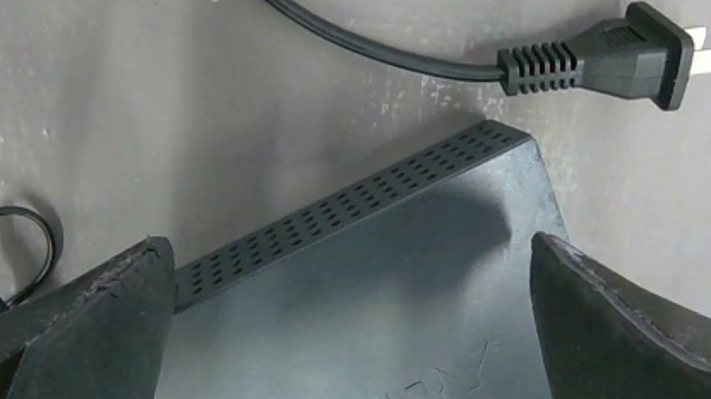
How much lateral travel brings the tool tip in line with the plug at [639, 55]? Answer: right: 6.8cm
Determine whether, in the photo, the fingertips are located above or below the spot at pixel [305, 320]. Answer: above
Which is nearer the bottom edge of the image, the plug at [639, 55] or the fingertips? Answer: the fingertips
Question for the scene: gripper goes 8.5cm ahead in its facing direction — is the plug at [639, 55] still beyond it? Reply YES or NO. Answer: NO
